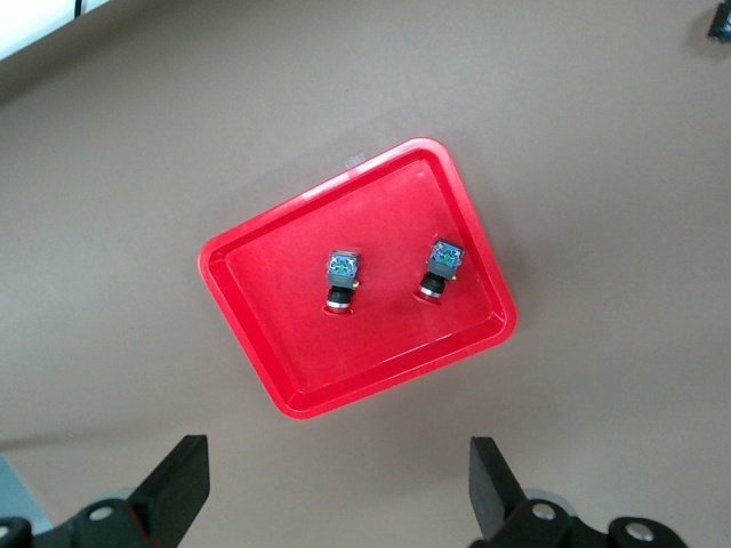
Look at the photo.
(1) what is distance between point (516, 517) and the red tray at (343, 367)
(Unit: m)
Solution: 0.496
(2) What's the range from the camera to the red tray at (343, 367)? (Unit: m)
Solution: 0.591
(3) So how far is point (484, 291) from point (712, 40)? (Unit: m)
Solution: 0.353
(4) Give the depth of point (516, 517) relative to the camera. (Unit: m)
Solution: 0.104
(5) What depth does the camera see point (712, 40) at? (Unit: m)
Solution: 0.462
(6) i need the depth for point (451, 127)
(Unit: m)
Solution: 0.506
(7) Give me the depth of point (394, 176). (Unit: m)
Solution: 0.524
